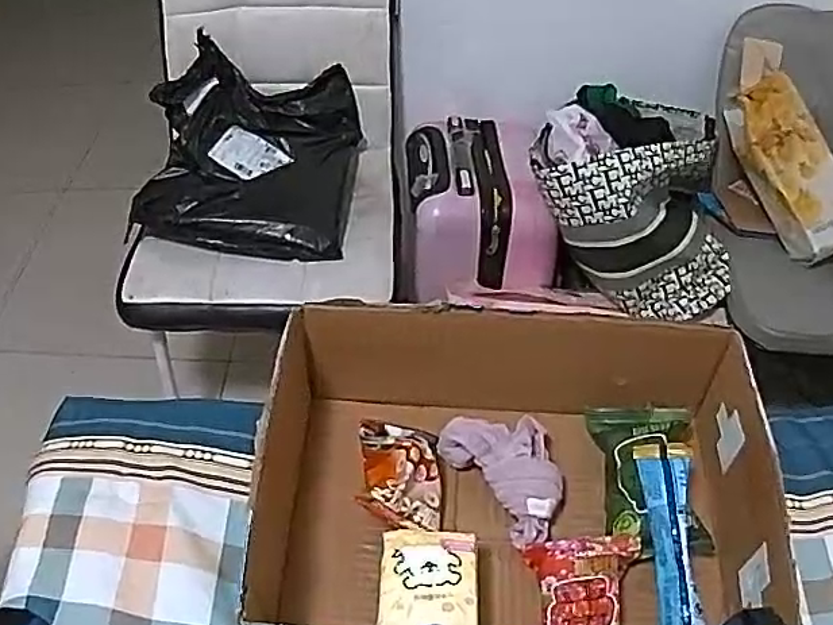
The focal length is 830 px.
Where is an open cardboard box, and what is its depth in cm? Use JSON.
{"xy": [756, 458], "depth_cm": 53.2}
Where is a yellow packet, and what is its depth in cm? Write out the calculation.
Location: (432, 586)
Edge pixels: (378, 581), (477, 584)
Size in pixels = sqrt((477 - 378)^2 + (584 - 581)^2) = 99 px
True size ≈ 6.3 cm
Depth = focal length * true size / size in pixels = 830 * 6.3 / 99 = 52.8 cm
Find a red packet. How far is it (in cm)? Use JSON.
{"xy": [585, 593], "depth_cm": 52.9}
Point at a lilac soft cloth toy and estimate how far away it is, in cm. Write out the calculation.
Location: (511, 465)
Edge pixels: (470, 417), (556, 515)
Size in pixels = sqrt((556 - 470)^2 + (515 - 417)^2) = 130 px
True size ≈ 9.4 cm
Depth = focal length * true size / size in pixels = 830 * 9.4 / 130 = 60.0 cm
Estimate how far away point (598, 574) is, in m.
0.535
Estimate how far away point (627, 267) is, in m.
1.225
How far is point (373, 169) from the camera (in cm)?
140.1
